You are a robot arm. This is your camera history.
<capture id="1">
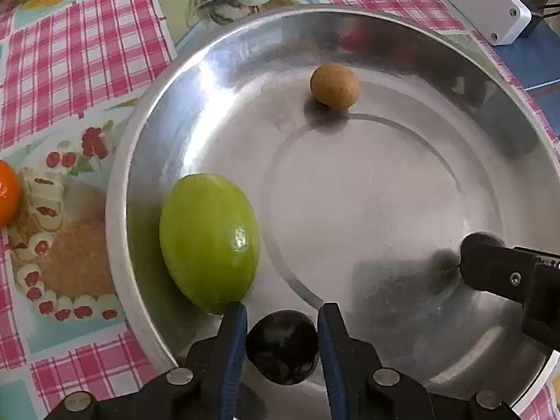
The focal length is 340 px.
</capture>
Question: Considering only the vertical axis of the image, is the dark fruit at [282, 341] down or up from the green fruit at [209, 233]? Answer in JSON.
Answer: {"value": "down"}

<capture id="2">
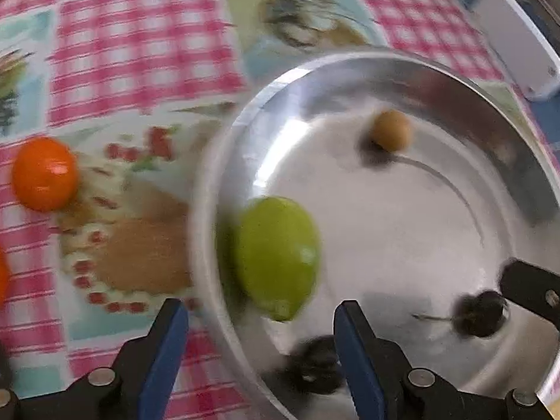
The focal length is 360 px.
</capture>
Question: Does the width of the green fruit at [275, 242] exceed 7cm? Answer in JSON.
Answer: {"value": false}

